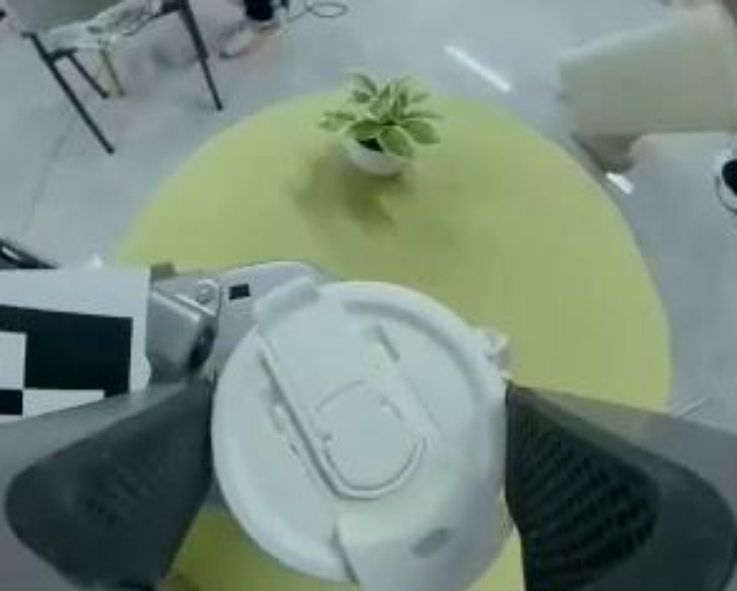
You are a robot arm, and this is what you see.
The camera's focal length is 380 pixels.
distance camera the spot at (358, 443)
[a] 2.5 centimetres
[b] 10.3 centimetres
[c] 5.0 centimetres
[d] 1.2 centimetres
b

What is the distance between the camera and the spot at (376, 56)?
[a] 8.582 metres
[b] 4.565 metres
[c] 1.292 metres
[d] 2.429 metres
c

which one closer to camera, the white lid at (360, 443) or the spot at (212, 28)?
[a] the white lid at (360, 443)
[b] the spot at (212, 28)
a

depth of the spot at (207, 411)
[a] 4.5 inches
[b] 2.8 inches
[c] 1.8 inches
a

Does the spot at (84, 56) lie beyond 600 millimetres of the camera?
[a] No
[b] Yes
b

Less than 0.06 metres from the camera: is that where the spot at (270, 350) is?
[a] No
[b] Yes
a

